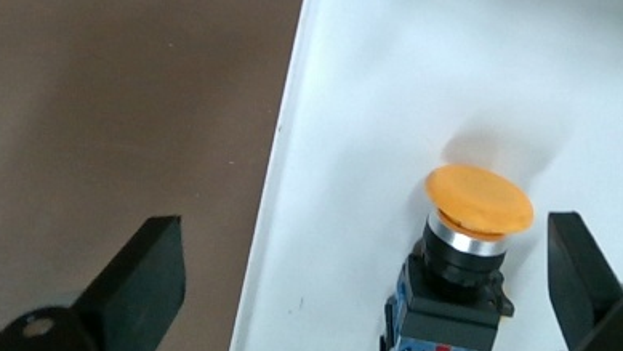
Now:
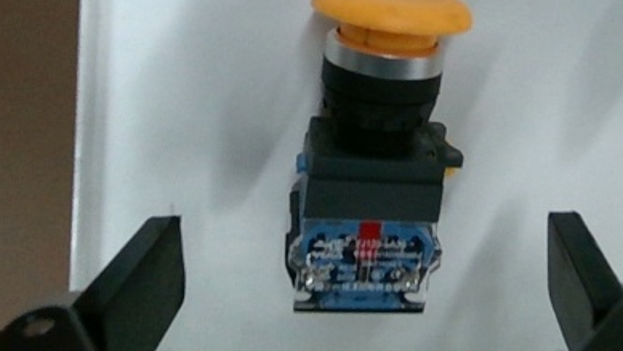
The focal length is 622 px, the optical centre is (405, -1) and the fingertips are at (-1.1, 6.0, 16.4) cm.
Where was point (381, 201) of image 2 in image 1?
[453, 333]
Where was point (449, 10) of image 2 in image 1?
[518, 213]
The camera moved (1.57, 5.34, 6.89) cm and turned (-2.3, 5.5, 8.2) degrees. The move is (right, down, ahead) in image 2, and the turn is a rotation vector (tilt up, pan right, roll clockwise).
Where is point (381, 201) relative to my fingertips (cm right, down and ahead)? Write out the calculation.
Same point in image 1: (453, 333)
Lens distortion: small
Without the rotation = (453, 333) rotated by (2.3, -5.5, -8.2) degrees = (437, 294)
Parallax in y = 294 - 201 = 93 px
Pixels from centre = 294 - (-1) = 295 px
Depth = (focal length * move down - pixels from centre * move ahead) / parallax = (622 * 5.34 - 295 * 6.89) / 93 = (3321.48 - 2032.55) / 93 = 1288.93 / 93 = 13.9 cm
Right of the camera = (x - centre x) * depth / focal length = (381 - 405) * 13.9 / 622 = -0.5 cm
Down from the camera = (y - centre y) * depth / focal length = (201 - (-1)) * 13.9 / 622 = 4.5 cm
Offset = (right, down, depth) - fingertips = (-0.5, 4.5, 13.9) - (-1.1, 6.0, 16.4) = (0.6, -1.5, -2.5) cm
Would closing now pinch that exact spot? maybe
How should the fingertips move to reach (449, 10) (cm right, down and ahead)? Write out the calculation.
Same point in image 1: (518, 213)
Lens distortion: small
Without the rotation = (518, 213) rotated by (2.3, -5.5, -8.2) degrees = (483, 169)
Parallax in y = 169 - 10 = 159 px
Pixels from centre = 169 - (-1) = 170 px
Depth = (focal length * move down - pixels from centre * move ahead) / parallax = (622 * 5.34 - 170 * 6.89) / 159 = (3321.48 - 1171.3) / 159 = 2150.18 / 159 = 13.5 cm
Right of the camera = (x - centre x) * depth / focal length = (449 - 405) * 13.5 / 622 = 1.0 cm
Down from the camera = (y - centre y) * depth / focal length = (10 - (-1)) * 13.5 / 622 = 0.2 cm
Offset = (right, down, depth) - fingertips = (1.0, 0.2, 13.5) - (-1.1, 6.0, 16.4) = (2.1, -5.8, -2.9) cm
Would closing now pinch that exact spot? no
